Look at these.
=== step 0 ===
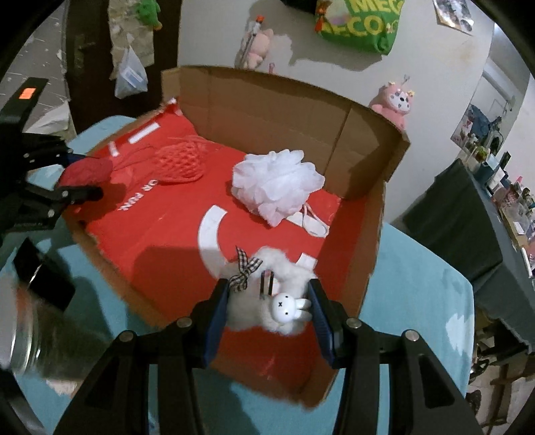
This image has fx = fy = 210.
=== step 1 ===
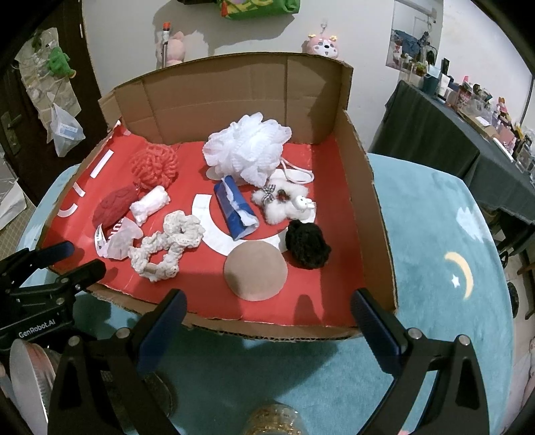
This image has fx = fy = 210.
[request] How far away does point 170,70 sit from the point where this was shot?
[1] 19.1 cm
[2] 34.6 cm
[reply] 1
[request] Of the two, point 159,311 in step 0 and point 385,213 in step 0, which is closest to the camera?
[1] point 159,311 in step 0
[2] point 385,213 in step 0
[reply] 1
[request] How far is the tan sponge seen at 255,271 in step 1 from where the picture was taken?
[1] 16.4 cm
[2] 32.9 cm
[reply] 1
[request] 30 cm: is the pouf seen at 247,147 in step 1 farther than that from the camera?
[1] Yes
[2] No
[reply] 2
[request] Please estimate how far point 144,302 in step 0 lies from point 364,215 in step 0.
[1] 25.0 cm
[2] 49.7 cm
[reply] 1
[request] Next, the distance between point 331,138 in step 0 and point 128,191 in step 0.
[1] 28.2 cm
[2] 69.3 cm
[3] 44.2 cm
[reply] 1
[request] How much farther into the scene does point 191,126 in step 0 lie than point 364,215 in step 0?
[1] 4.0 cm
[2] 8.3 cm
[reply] 2
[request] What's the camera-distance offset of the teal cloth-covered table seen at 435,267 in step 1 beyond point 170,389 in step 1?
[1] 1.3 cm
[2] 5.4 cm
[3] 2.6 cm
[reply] 2
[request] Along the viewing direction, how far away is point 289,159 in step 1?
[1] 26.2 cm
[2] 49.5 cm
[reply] 1
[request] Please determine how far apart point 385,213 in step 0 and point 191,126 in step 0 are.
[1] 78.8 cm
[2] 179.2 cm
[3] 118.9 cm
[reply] 3
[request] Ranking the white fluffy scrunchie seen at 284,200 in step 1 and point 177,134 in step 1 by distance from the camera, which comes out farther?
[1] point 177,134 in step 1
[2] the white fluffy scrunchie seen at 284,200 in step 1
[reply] 1
